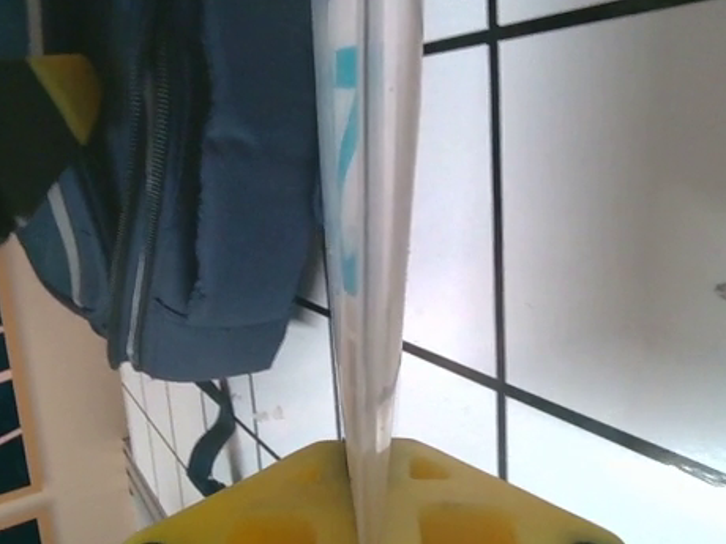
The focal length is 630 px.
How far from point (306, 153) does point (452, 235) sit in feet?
0.191

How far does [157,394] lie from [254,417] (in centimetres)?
25.9

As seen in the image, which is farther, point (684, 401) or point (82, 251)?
point (82, 251)

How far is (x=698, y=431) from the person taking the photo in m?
0.135

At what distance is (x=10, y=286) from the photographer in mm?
691

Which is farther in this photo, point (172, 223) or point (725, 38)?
point (172, 223)

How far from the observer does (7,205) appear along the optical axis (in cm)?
20.7

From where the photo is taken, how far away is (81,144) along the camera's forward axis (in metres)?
0.227

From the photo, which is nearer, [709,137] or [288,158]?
[709,137]

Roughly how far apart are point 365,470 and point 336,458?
0.055 feet

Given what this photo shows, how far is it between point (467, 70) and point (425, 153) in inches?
1.25

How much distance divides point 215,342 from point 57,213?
0.281 feet

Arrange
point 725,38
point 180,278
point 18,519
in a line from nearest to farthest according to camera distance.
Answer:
point 725,38
point 180,278
point 18,519

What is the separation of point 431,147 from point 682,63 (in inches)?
3.19

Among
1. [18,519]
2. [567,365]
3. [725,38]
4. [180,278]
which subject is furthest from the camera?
[18,519]

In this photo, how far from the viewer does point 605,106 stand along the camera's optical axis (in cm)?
14.0

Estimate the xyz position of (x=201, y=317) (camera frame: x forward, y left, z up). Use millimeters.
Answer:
(229, 59, -17)

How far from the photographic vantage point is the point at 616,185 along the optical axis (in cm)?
14.1

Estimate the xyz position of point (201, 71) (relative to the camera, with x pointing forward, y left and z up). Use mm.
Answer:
(194, 51, 63)

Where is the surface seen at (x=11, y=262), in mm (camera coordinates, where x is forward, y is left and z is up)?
(687, 393, 11)

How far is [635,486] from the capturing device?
5.97 inches

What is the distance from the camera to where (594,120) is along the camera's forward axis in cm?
14.3

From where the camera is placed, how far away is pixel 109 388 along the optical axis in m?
0.764
